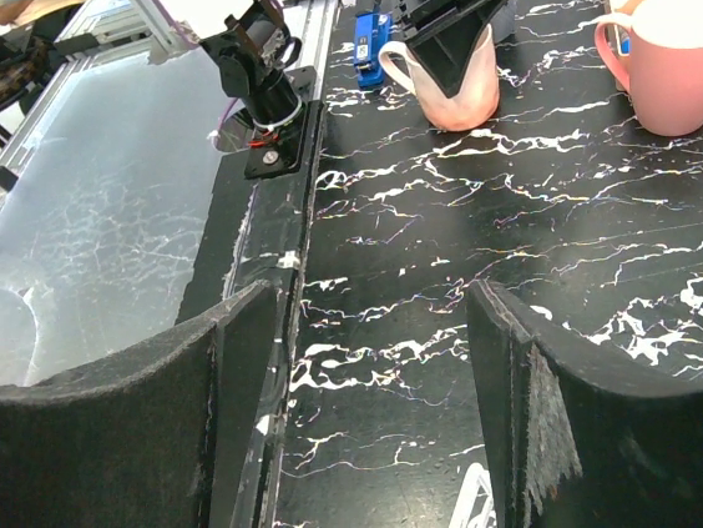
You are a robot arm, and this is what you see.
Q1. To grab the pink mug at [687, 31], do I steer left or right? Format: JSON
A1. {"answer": "right"}

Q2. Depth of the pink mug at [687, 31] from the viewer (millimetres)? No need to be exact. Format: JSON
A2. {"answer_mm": 369}

